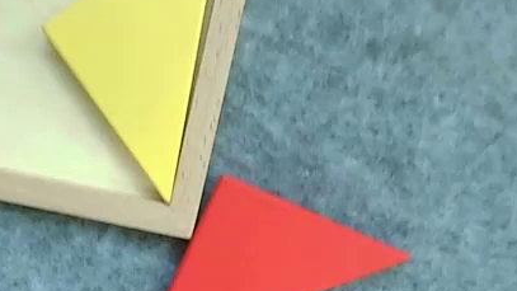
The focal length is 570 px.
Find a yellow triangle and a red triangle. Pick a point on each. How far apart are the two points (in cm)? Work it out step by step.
Yellow triangle: at (126, 38), depth: about 17.9 cm
Red triangle: at (262, 252), depth: about 19.1 cm
Difference across the image: about 8.0 cm
Depth difference = 19.1 - 17.9 = 1.2 cm
Distance = sqrt(difference across the image^2 + depth difference^2) = sqrt(8.0^2 + 1.2^2) = 8.1 cm
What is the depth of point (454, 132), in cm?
19.2
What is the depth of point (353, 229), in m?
0.197
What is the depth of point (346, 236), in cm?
19.0
